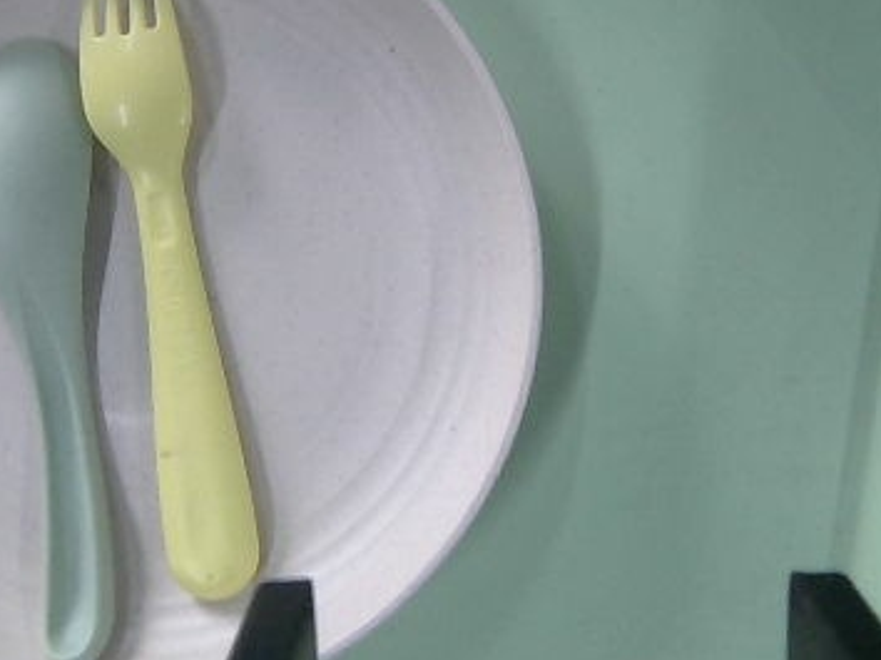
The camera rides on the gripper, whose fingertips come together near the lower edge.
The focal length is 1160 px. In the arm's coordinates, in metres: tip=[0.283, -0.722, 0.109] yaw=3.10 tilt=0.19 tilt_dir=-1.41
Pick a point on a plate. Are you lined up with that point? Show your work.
Plate: at (367, 210)
Where the gripper would land: (538, 501)
Gap right in the image ~ -0.037 m
Gap up in the image ~ 0.069 m
Image right, in the arm's axes = (cos(yaw), sin(yaw)) = (cos(3.10), sin(3.10)) = (-0.999, 0.042)
Image up, in the arm's axes = (-sin(yaw), cos(yaw)) = (-0.042, -0.999)
Move = gap right * image right + gap up * image up = -0.037 * (-0.999, 0.042) + 0.069 * (-0.042, -0.999) = (0.034, -0.070) m
Target = tip + move = (0.283, -0.722) + (0.034, -0.070) = (0.317, -0.792) m
Distance to move = sqrt(0.034**2 + (-0.070)**2) = 0.078 m
Lined up (within 0.02 m)? 0.078 >= 0.02, so no
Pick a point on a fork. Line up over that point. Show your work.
Fork: at (135, 63)
Where the gripper would land: (538, 501)
Gap right in the image ~ -0.085 m
Gap up in the image ~ 0.101 m
Image right, in the arm's axes = (cos(yaw), sin(yaw)) = (cos(3.10), sin(3.10)) = (-0.999, 0.042)
Image up, in the arm's axes = (-sin(yaw), cos(yaw)) = (-0.042, -0.999)
Move = gap right * image right + gap up * image up = -0.085 * (-0.999, 0.042) + 0.101 * (-0.042, -0.999) = (0.081, -0.104) m
Target = tip + move = (0.283, -0.722) + (0.081, -0.104) = (0.364, -0.826) m
Distance to move = sqrt(0.081**2 + (-0.104)**2) = 0.132 m
Lined up before moving (within 0.02 m)? 0.132 >= 0.02, so no
